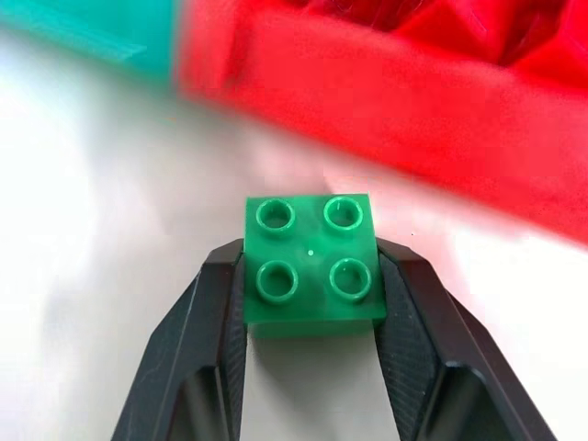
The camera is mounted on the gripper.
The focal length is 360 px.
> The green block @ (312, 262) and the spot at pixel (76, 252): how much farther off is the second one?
~1.1 in
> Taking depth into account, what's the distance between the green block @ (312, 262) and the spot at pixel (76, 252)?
~3.0 in
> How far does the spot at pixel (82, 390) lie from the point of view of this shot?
~3.6 in
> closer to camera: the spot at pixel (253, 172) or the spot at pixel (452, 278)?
the spot at pixel (452, 278)
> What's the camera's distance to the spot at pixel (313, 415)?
~3.3 in
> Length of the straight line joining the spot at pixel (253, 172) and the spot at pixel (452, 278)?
~2.7 in
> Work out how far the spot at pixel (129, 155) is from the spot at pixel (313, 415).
~3.9 in
